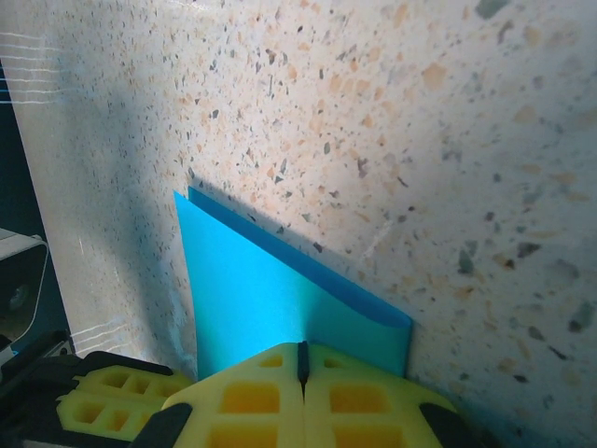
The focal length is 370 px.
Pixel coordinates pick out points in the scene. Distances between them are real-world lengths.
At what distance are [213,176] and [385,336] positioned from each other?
2.90 inches

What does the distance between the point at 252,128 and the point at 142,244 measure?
126 mm

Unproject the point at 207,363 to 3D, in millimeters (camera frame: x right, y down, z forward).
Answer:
(-39, 58, 155)

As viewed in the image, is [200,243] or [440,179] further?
[200,243]

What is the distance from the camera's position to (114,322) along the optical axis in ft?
0.99

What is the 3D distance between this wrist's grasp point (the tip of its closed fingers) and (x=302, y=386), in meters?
0.03

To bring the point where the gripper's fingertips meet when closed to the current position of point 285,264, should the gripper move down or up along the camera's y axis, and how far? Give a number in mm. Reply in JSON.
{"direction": "up", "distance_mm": 25}

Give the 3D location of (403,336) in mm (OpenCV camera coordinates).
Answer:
(20, 21, 69)

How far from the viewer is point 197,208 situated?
12.5 centimetres

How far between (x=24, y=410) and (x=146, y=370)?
4.6 cm

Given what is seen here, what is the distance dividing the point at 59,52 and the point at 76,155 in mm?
70

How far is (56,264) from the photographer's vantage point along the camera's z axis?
0.58m

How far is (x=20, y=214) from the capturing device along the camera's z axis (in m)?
0.61

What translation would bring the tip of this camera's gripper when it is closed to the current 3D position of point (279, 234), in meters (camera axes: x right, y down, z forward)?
(-0.007, -0.033, 0.003)

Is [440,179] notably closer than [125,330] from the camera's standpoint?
Yes

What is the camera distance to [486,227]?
5.5cm

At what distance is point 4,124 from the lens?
0.59 metres

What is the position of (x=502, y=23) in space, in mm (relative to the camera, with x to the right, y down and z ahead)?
(27, -27, 48)

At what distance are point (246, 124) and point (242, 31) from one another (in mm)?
22

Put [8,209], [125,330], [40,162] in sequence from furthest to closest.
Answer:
[8,209]
[40,162]
[125,330]

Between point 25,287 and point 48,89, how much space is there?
0.24 meters

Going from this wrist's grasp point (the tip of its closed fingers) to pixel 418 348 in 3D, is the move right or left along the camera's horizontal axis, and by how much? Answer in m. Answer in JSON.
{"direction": "right", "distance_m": 0.021}

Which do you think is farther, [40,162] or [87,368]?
[40,162]

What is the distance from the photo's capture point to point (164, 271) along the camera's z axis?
0.17 m

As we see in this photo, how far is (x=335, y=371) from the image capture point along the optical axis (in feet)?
0.24

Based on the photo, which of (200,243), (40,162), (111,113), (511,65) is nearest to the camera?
(511,65)

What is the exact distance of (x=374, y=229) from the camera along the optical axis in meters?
0.07
